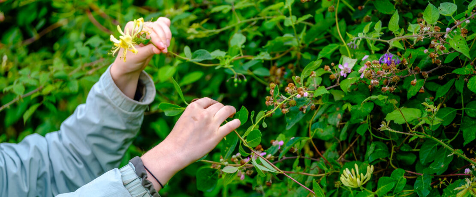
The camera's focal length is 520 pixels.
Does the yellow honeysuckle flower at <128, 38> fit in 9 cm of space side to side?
yes
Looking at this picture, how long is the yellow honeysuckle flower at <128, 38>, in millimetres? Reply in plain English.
Physically, the yellow honeysuckle flower at <128, 38> is about 77 mm in length.
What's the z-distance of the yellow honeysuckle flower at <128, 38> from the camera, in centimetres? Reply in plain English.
Seen from the camera, the yellow honeysuckle flower at <128, 38> lies at a depth of 84 cm.
